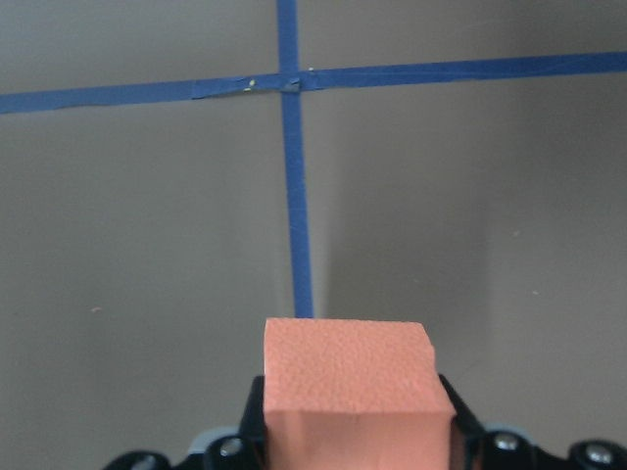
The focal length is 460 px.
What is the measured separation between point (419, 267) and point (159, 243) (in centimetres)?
13.7

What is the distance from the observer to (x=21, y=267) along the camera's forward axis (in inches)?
9.55

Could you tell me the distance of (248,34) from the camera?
229 mm

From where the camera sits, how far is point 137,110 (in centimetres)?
23.3

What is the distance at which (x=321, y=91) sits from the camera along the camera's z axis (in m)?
0.230

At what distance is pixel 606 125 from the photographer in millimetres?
228

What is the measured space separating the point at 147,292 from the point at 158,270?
0.043 feet

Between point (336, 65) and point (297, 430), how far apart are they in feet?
0.573

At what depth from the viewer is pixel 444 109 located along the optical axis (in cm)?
22.9

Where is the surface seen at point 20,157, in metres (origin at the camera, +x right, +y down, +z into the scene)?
(-0.154, -0.042, 0.237)

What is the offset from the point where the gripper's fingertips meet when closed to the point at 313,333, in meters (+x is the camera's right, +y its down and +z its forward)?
(-0.012, -0.023, 0.003)

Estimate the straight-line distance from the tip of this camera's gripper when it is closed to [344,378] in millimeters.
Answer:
27

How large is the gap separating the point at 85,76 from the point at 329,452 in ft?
0.704

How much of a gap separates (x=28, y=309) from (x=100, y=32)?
0.151 metres

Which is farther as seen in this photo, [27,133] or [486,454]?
[27,133]

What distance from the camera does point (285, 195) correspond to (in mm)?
235

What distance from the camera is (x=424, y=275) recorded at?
0.777 feet

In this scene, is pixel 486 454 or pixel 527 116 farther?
pixel 527 116

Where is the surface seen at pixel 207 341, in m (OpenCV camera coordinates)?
(-0.057, 0.056, 0.242)

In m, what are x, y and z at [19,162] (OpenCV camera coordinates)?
(-0.155, -0.039, 0.237)

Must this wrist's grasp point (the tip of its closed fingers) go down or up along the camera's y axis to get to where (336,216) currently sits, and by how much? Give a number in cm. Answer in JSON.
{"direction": "up", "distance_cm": 6.8}

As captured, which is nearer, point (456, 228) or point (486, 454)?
point (486, 454)

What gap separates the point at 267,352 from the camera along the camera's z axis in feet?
0.494

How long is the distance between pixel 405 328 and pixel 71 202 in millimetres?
184

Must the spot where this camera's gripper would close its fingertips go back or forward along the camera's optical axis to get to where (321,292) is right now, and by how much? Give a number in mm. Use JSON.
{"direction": "forward", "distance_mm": 78}
